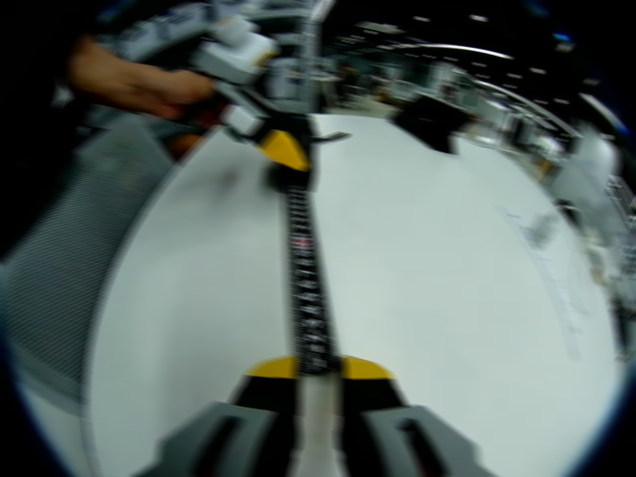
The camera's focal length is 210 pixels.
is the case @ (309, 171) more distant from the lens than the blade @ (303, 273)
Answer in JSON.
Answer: {"value": true}
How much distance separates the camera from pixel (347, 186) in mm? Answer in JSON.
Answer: {"value_mm": 261}
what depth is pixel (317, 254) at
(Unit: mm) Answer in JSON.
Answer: {"value_mm": 169}
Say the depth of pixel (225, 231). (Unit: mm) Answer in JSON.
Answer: {"value_mm": 202}
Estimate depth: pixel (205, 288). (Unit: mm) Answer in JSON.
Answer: {"value_mm": 159}
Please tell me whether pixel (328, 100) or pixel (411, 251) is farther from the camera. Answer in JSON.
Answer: {"value": "pixel (328, 100)"}
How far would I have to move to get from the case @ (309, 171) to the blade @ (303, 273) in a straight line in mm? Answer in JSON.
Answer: {"value_mm": 128}
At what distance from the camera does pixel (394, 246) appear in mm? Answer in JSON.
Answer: {"value_mm": 198}
